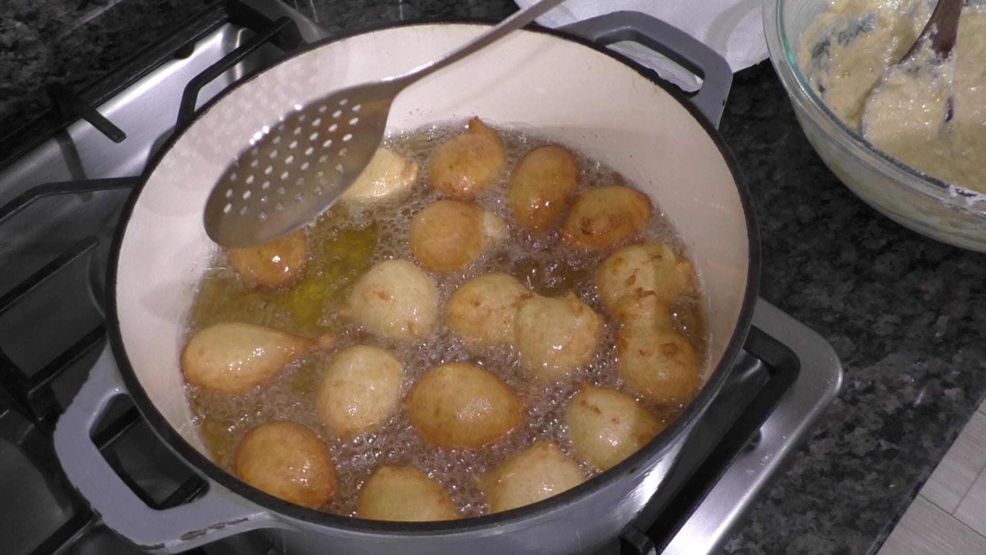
the frying dough ball at pixel <243, 354> distance from the metal pot handle loop at pixel <121, 498> ... 11.1cm.
estimated depth of the black pot rim at pixel <481, 521> ... 40.1cm.
distance between the surface at <23, 34> and the black pot rim at pixel <481, 521> ... 38.3cm.
viewer distance to the frying dough ball at pixel <243, 354> ... 51.8cm.
the metal pot handle loop at pixel <121, 498> camera depth ... 42.1cm.
the surface at <2, 63> z-depth ... 59.7cm.
the surface at <181, 316> z-depth ... 55.7cm.
